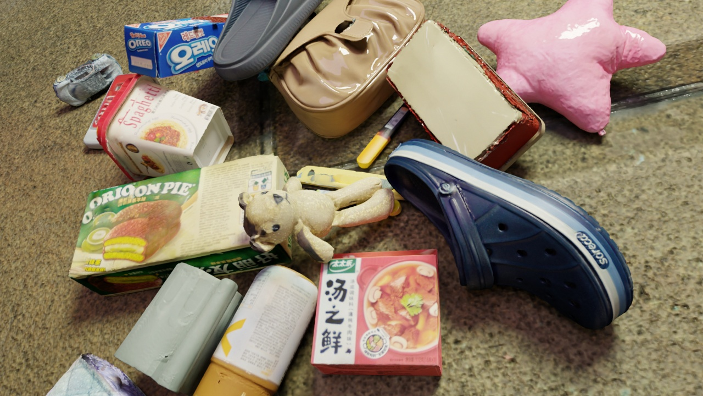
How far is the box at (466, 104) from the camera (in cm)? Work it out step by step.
Opposite edges: (404, 45), (517, 158)
Physical span ≈ 16.8 cm
Apparent span = √((517 − 404)² + (158 − 45)²) = 160 px
Focal length ≈ 500 px
Depth = focal length × physical span ÷ apparent span = 500 × 16.8 ÷ 160 = 52.5 cm
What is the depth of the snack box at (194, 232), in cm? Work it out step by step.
Opposite edges: (76, 281), (289, 242)
Physical span ≈ 24.6 cm
Apparent span = √((289 − 76)² + (281 − 242)²) = 217 px
Depth = focal length × physical span ÷ apparent span = 500 × 24.6 ÷ 217 = 56.7 cm
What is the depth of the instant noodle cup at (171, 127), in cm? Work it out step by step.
Opposite edges: (91, 126), (229, 126)
Physical span ≈ 17.2 cm
Apparent span = 229 − 91 = 138 px
Depth = focal length × physical span ÷ apparent span = 500 × 17.2 ÷ 138 = 62.3 cm
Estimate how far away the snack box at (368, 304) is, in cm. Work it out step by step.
Opposite edges: (315, 317), (440, 317)
Physical span ≈ 11.9 cm
Apparent span = 440 − 315 = 125 px
Depth = focal length × physical span ÷ apparent span = 500 × 11.9 ÷ 125 = 47.6 cm
